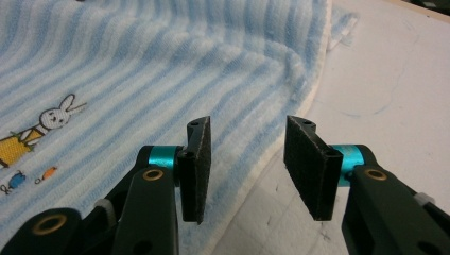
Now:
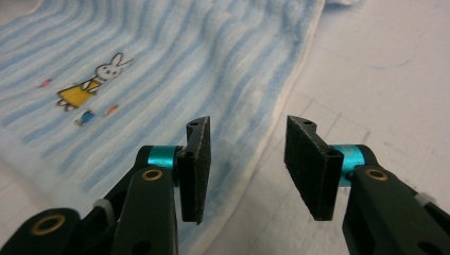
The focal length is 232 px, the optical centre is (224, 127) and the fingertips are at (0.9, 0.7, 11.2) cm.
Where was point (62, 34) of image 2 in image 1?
[7, 67]
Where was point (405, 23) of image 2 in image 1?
[383, 61]
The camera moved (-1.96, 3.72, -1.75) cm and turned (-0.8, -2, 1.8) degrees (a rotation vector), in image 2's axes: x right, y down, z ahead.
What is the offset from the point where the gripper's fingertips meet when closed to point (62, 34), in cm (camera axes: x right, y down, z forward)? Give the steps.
In image 1: (7, 67)
Lens distortion: small
Without the rotation = (7, 67) rotated by (0.8, 2, -1.8) degrees = (19, 72)
Parallax in x = 19 - 62 = -43 px
Pixels from centre = 19 - 224 = -205 px
Depth = (focal length · move right - pixels from centre · move ahead) / parallax = (232 · (-1.96) - (-205) · (-1.75)) / (-43) = (-454.72 - 358.75) / (-43) = -813.47 / (-43) = 18.9 cm
Right of the camera ≈ -13.4 cm
Down from the camera ≈ -7.7 cm
From the fingertips = (right, down, depth) - fingertips = (-13.4, -7.7, 18.9) - (0.9, 0.7, 11.2) = (-14.3, -8.4, 7.7) cm
If I closed now, would that point be between the fingertips? no
